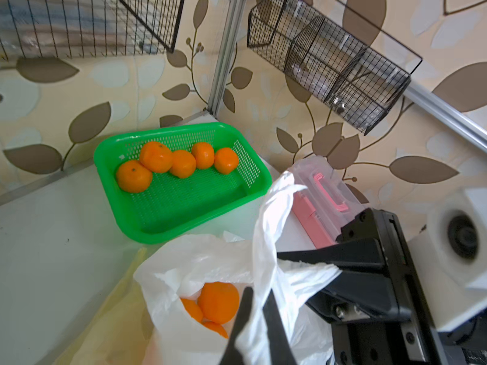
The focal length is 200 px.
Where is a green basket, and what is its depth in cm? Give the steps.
Pixel: (187, 202)
Opposite edges: (108, 200), (251, 146)
Size in pixels = sqrt((251 - 108)**2 + (200 - 146)**2) = 153 px
Physical size ~ 37.3 cm
Depth = focal length * physical size / size in pixels = 200 * 37.3 / 153 = 48.8 cm
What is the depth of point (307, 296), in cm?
12.1
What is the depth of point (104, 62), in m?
0.42
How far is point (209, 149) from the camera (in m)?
0.58
